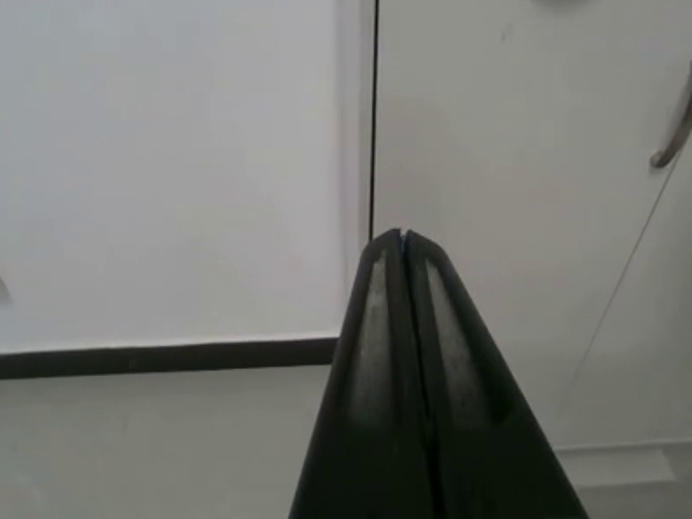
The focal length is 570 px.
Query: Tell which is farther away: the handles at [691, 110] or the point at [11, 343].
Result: point at [11, 343]
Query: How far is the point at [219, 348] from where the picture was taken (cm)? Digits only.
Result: 107.6
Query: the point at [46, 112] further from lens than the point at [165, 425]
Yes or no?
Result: no
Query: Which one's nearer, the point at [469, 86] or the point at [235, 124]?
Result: point at [469, 86]
